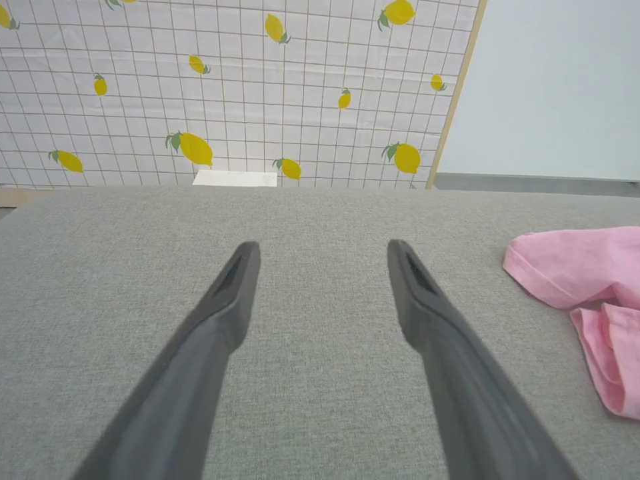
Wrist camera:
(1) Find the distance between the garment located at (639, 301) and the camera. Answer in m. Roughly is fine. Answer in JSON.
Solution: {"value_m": 0.24}
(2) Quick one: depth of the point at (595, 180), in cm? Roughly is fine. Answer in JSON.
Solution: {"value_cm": 126}
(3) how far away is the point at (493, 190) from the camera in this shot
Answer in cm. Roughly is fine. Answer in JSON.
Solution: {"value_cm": 118}
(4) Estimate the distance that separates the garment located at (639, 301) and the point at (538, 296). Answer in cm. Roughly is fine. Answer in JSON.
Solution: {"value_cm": 7}
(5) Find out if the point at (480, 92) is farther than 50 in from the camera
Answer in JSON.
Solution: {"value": false}
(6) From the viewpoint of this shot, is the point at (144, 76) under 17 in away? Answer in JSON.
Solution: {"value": false}
